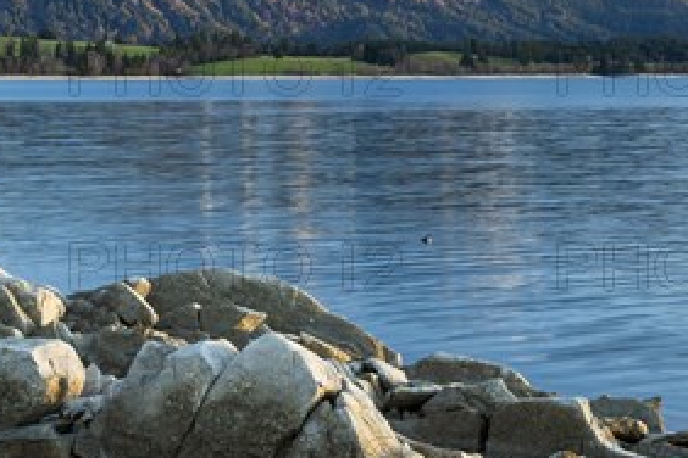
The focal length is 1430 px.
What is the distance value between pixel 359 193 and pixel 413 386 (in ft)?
141

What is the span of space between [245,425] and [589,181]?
57242 millimetres

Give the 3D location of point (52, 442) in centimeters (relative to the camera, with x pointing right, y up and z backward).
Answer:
(-332, -243, -1639)

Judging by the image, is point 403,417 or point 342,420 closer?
point 342,420

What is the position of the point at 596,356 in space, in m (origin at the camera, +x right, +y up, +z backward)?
(5.22, -2.64, -29.92)

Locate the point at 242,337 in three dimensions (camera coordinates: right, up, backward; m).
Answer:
(-1.80, -1.92, -25.51)

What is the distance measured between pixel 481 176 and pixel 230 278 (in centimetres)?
4576

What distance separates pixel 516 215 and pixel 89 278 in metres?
21.0

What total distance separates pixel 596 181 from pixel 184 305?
47.7 m

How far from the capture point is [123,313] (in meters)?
25.9

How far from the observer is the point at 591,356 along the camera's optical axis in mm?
29930

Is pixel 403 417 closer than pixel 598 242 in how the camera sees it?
Yes

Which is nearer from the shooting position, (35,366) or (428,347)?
(35,366)

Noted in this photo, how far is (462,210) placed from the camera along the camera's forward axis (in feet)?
189

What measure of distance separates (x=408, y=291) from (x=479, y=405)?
17581 mm

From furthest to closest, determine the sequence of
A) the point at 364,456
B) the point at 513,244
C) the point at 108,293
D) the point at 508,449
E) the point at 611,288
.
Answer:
the point at 513,244 → the point at 611,288 → the point at 108,293 → the point at 508,449 → the point at 364,456

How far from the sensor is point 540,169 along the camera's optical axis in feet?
259

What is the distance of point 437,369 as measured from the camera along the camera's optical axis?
83.2 feet

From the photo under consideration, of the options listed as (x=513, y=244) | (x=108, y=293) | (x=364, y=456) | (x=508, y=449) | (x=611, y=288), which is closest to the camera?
(x=364, y=456)

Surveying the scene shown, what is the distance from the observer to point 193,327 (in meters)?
25.4

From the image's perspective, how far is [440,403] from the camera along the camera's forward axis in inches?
827

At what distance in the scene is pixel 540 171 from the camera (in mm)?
77318

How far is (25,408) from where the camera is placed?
1709 centimetres
